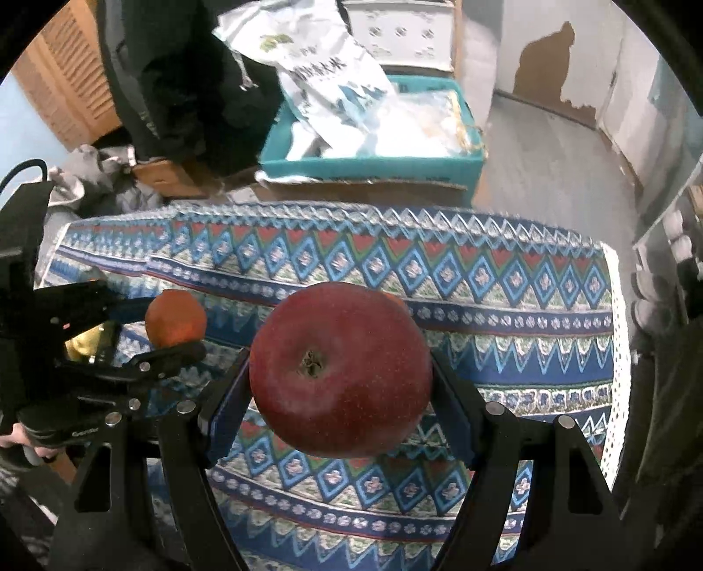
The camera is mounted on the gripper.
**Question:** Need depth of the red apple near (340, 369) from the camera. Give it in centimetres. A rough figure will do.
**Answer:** Roughly 7 centimetres

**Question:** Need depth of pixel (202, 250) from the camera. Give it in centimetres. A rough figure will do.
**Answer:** Roughly 30 centimetres

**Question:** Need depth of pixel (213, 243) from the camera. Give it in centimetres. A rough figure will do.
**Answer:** Roughly 30 centimetres

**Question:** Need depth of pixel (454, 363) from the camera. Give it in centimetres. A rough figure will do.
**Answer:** Roughly 22 centimetres

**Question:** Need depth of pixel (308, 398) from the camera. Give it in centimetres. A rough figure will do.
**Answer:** Roughly 8 centimetres

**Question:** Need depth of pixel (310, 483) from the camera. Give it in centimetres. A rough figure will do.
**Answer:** Roughly 19 centimetres

